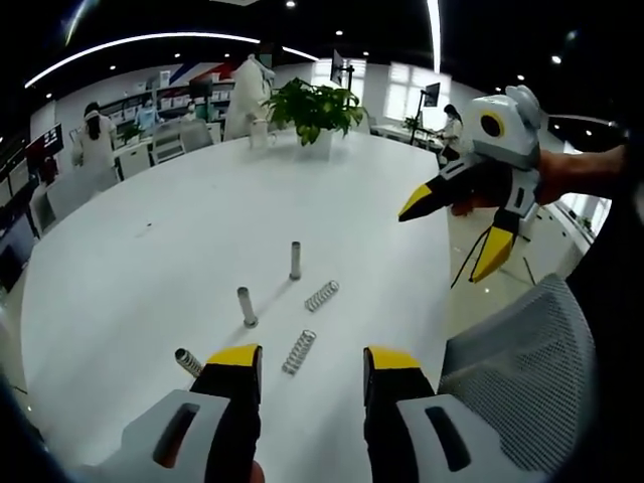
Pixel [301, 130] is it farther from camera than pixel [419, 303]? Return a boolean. True
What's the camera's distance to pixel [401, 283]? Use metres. 0.30 m
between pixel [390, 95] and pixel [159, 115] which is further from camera Pixel [390, 95]
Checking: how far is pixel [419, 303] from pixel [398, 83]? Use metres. 5.77 m
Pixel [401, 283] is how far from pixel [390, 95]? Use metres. 5.65 m
